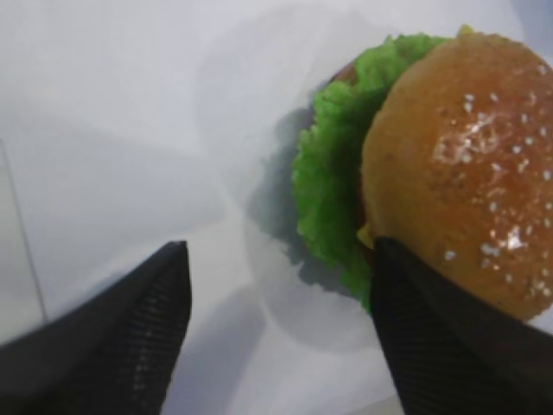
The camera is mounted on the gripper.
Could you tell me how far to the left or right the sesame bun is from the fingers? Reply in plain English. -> Laterally, the sesame bun lies away from the gripper tips by 4.5 centimeters right.
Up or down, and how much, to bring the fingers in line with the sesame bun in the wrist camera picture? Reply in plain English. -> Seen from the wrist camera, the sesame bun sits off the gripper axis vertically, at 3.5 centimeters up.
